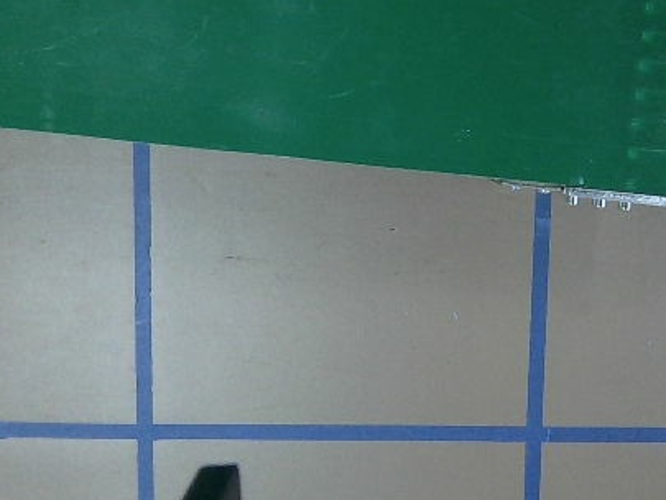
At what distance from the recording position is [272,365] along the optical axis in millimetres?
493

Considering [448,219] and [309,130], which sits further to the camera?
[448,219]

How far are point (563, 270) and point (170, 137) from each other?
0.247 meters

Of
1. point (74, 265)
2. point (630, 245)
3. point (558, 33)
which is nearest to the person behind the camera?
point (558, 33)

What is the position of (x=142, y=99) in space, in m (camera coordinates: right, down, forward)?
(-0.097, -0.077, 0.396)

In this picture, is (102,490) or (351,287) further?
(102,490)

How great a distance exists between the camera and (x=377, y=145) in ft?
1.275

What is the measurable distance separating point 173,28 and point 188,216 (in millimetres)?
128

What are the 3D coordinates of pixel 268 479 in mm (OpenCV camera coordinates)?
(-40, 146, 506)

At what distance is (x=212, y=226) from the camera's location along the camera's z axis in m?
0.480

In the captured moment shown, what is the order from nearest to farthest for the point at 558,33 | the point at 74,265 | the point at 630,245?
the point at 558,33 → the point at 630,245 → the point at 74,265

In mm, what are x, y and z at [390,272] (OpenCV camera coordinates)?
(36, 14, 476)

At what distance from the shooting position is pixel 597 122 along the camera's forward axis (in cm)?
37.9

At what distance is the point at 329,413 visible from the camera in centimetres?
49.5

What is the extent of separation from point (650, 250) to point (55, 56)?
0.358 meters

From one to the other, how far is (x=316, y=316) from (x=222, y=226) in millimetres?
81

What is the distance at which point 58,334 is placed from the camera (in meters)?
0.501

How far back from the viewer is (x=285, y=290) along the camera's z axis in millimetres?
483

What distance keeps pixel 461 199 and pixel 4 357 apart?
0.302 metres

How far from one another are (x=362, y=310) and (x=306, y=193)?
8.1 centimetres

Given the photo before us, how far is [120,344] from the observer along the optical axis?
1.636 feet

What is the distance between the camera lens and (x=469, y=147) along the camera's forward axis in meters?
0.385
